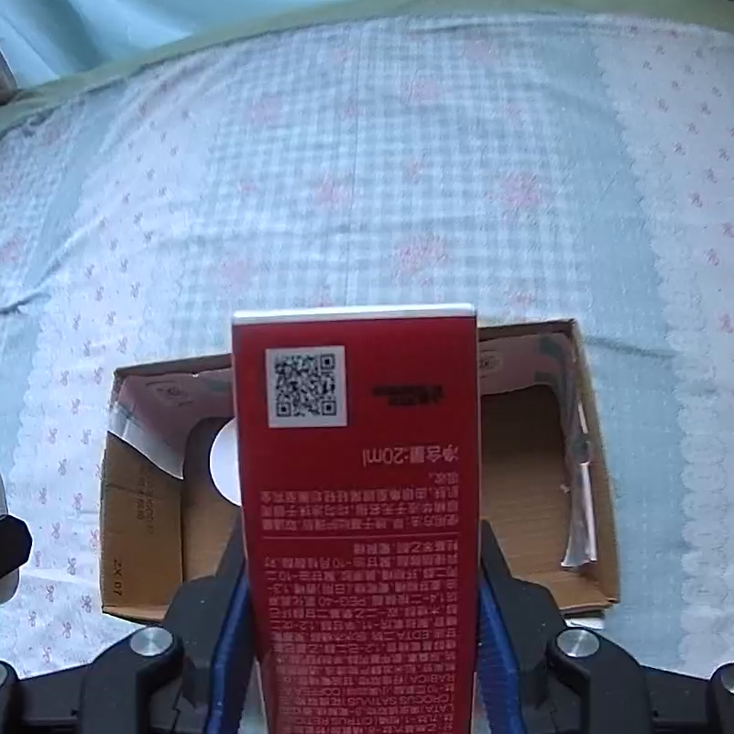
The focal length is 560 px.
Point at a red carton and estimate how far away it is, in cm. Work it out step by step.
Location: (356, 405)
Edge pixels: (247, 561), (476, 554)
Apparent size = √((476 - 247)² + (561 - 554)²) = 229 px
True size ≈ 3.6 cm
Distance = focal length · true size / apparent size = 560 · 3.6 / 229 = 8.8 cm
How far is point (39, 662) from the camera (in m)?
0.409
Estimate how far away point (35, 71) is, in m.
0.914
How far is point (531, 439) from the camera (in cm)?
38.0
